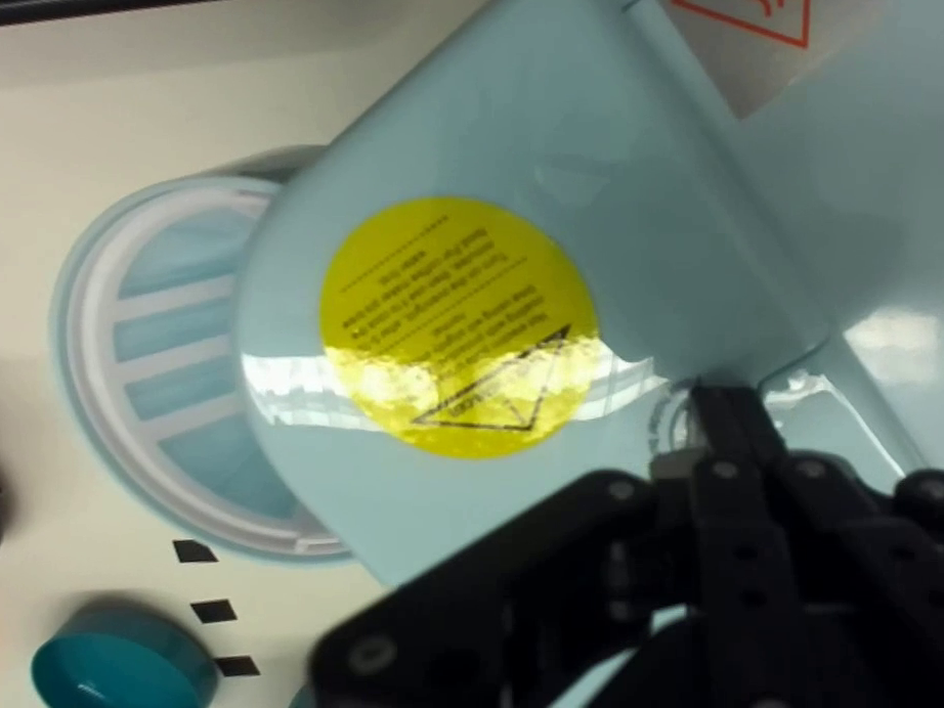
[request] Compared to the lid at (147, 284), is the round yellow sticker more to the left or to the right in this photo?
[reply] right
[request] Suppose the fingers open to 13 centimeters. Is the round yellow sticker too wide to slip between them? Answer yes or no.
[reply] no
